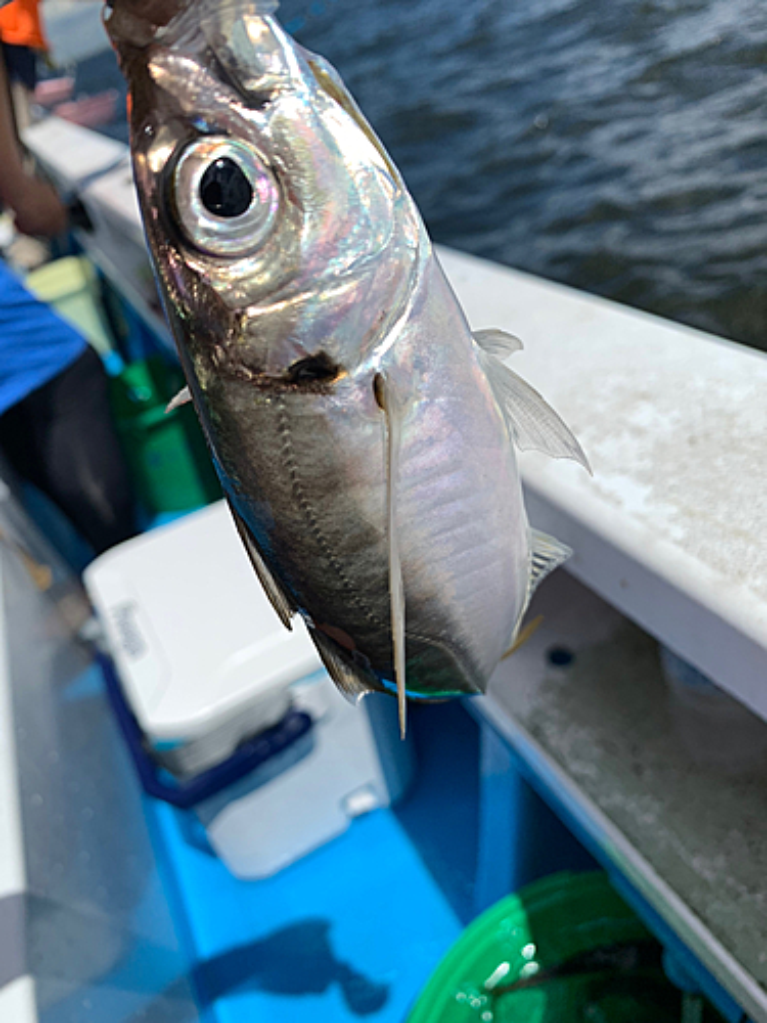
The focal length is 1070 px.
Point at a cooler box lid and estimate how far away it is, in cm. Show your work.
Pixel: (197, 631)
Edges: (140, 537), (252, 731)
Span in the image = √((252 − 140)² + (731 − 537)²) = 224 px
Actual span ≈ 25.7 cm
Distance = focal length × actual span ÷ span in the image = 1070 × 25.7 ÷ 224 = 122.8 cm
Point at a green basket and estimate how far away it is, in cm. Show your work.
Pixel: (162, 438)
Edges: (133, 363), (187, 510)
Span in the image = √((187 − 133)² + (510 − 363)²) = 157 px
Actual span ≈ 28.0 cm
Distance = focal length × actual span ÷ span in the image = 1070 × 28.0 ÷ 157 = 190.8 cm
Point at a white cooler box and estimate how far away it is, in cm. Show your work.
Pixel: (238, 694)
Edges: (127, 543), (336, 833)
Span in the image = √((336 − 127)² + (833 − 543)²) = 357 px
Actual span ≈ 42.1 cm
Distance = focal length × actual span ÷ span in the image = 1070 × 42.1 ÷ 357 = 126.2 cm
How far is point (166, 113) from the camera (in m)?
0.65
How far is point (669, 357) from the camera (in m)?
0.93
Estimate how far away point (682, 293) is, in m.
2.10
